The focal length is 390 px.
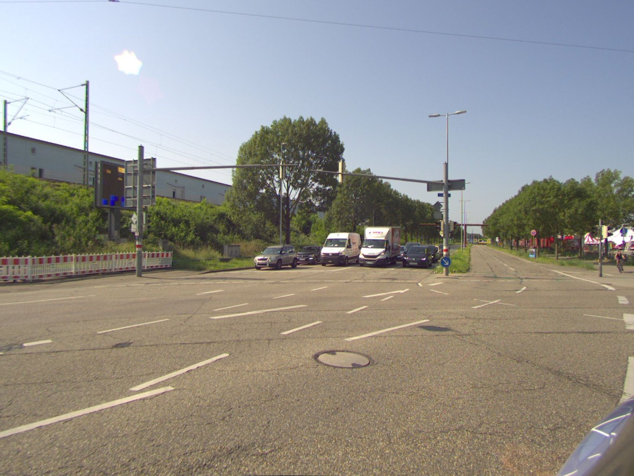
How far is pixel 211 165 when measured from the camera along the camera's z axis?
1994cm

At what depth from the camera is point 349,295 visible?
1262 centimetres

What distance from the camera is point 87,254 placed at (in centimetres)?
1865

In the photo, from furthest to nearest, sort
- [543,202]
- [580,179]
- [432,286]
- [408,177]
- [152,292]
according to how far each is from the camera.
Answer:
[543,202] > [580,179] > [408,177] > [432,286] > [152,292]

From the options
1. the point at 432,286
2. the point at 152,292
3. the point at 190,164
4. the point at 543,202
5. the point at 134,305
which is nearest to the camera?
the point at 134,305

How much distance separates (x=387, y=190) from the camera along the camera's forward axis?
6983 centimetres

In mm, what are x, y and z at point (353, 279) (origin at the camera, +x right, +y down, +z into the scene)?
(1714, 1862, 18841)

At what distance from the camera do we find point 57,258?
1712 cm

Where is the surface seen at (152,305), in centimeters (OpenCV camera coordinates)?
(-418, 164, 974)

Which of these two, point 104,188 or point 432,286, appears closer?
point 432,286

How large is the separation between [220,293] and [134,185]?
1074 cm

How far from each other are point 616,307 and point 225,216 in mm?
34940

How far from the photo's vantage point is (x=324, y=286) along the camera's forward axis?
15.5m

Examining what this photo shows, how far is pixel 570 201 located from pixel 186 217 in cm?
3772

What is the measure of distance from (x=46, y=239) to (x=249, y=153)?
2013 centimetres

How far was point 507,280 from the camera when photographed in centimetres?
1984

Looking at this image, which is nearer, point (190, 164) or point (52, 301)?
point (52, 301)

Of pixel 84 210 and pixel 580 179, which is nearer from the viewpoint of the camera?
pixel 84 210

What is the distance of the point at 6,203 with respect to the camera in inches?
822

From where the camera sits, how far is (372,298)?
12.0 meters

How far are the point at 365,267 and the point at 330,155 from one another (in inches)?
469

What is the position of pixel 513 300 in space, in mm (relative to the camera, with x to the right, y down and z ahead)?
(5834, 1782, 12208)

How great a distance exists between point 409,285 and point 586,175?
133 feet
